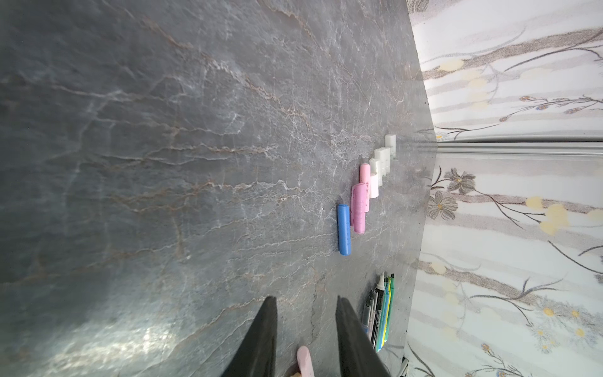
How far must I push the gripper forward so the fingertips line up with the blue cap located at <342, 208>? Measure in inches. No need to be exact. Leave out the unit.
5
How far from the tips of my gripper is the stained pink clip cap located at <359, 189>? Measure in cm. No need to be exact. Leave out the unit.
17
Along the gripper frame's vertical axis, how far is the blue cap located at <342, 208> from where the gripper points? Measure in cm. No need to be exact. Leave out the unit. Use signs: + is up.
-3
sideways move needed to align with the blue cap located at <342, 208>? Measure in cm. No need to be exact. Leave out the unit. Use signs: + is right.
+4
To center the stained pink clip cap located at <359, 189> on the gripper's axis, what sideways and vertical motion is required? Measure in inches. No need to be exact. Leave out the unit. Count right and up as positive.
(+2, -1)
